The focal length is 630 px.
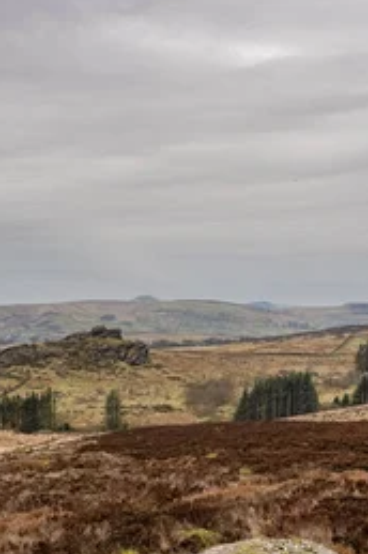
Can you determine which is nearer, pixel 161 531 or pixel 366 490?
pixel 161 531

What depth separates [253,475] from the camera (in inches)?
857

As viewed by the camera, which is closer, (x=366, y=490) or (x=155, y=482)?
(x=366, y=490)

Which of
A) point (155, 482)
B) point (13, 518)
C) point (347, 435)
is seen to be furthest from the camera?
point (347, 435)

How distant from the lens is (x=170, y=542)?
1166 cm

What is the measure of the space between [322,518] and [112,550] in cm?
449

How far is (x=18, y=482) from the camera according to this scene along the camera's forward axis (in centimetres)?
2418

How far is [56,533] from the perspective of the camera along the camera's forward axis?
12.5 metres

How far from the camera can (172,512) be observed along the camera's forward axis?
13996mm

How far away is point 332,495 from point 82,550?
7005mm

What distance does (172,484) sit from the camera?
20.4 metres

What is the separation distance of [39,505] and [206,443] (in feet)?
55.9

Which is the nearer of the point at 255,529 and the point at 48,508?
the point at 255,529

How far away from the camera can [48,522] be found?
1351 cm

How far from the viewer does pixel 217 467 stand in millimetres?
24213

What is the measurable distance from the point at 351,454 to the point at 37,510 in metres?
13.6

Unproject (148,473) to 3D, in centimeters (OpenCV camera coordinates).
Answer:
(-138, 780, 2376)

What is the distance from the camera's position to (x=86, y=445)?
41.6 meters

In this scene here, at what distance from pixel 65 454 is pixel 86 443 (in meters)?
8.80

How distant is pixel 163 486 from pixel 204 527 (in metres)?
7.39

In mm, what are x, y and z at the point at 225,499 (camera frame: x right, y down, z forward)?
(1023, 5645, 15286)

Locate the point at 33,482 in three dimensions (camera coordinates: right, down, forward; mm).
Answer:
(-5889, 8192, 23706)

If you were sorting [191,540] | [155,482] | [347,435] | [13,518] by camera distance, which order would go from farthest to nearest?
[347,435] > [155,482] > [13,518] > [191,540]
